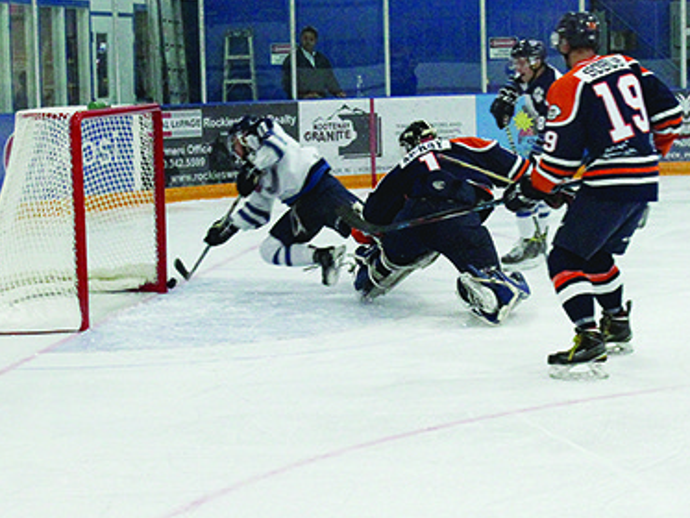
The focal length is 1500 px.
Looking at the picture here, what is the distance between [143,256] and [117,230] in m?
0.52

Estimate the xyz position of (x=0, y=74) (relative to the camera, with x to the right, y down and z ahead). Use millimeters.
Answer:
(-2776, -1487, 12180)

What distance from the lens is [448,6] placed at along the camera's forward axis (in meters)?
14.3

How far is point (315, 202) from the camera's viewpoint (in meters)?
7.48

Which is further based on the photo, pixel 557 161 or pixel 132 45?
pixel 132 45

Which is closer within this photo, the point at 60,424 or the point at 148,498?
the point at 148,498

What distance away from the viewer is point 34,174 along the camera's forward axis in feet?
23.3

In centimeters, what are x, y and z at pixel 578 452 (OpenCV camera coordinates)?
(68, 56, 437)

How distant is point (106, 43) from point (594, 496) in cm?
982

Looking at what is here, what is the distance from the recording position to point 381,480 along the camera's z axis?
415 centimetres

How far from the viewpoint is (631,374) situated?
5472 millimetres

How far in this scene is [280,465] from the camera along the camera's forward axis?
4.34 meters

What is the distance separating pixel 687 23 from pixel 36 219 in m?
10.1

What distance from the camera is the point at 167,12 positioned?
14492mm

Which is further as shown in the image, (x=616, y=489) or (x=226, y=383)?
(x=226, y=383)

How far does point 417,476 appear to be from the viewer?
164 inches

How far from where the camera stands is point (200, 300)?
7520mm

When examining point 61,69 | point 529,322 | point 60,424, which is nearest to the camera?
point 60,424

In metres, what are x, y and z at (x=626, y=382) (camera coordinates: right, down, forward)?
(1.00, 0.44, 5.34)

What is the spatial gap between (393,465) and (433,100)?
981cm

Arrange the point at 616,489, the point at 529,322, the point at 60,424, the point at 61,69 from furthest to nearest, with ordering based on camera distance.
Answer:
1. the point at 61,69
2. the point at 529,322
3. the point at 60,424
4. the point at 616,489

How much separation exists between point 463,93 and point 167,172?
2948 millimetres

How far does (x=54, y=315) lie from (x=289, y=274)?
1.86 metres
